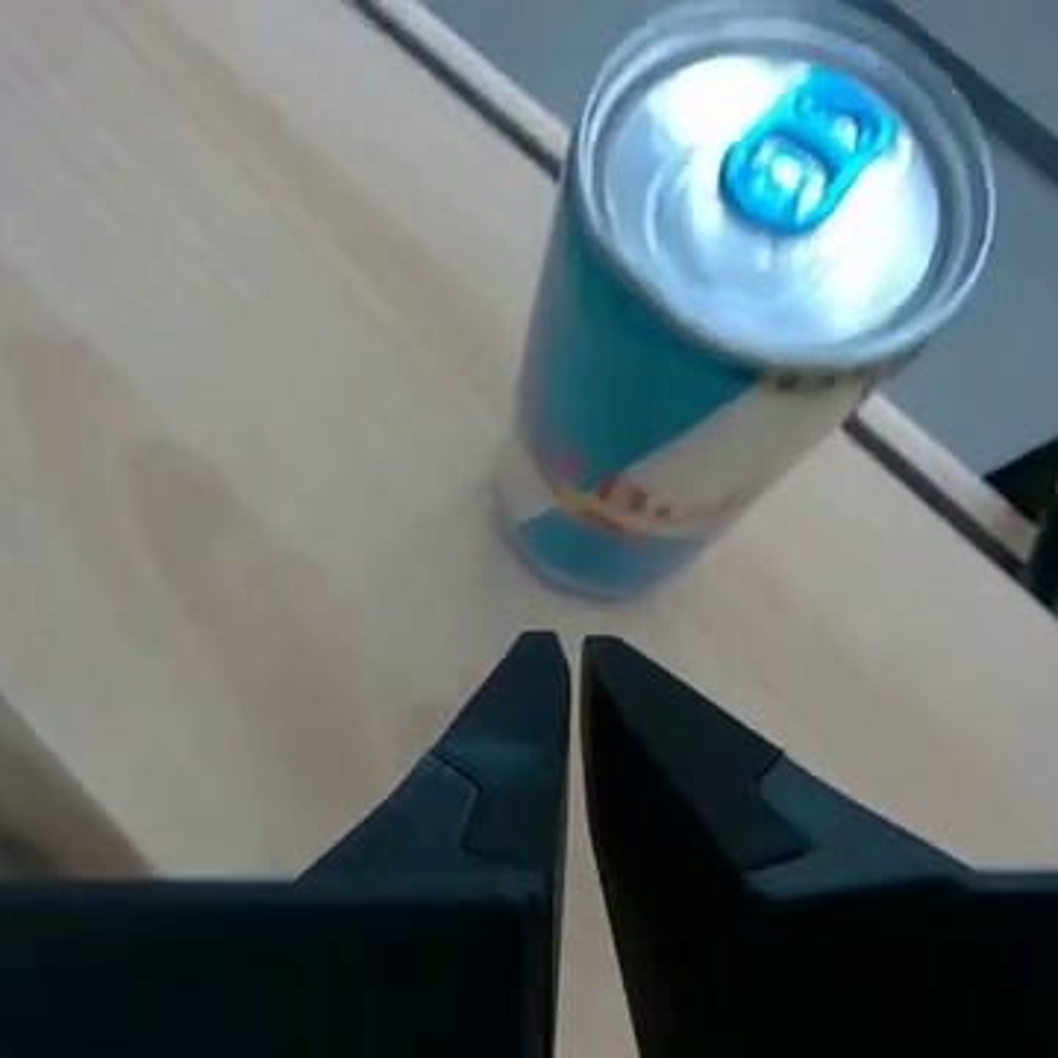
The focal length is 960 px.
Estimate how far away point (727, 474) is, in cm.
14.2
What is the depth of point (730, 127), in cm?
11.7
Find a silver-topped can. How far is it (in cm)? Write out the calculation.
Location: (777, 195)
Opposite edges: (571, 153), (839, 422)
Span in pixels = √((839 - 571)² + (422 - 153)²) = 380 px
Physical span ≈ 4.8 cm
Depth = focal length · physical span / span in pixels = 960 · 4.8 / 380 = 12.1 cm
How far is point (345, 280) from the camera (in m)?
0.255
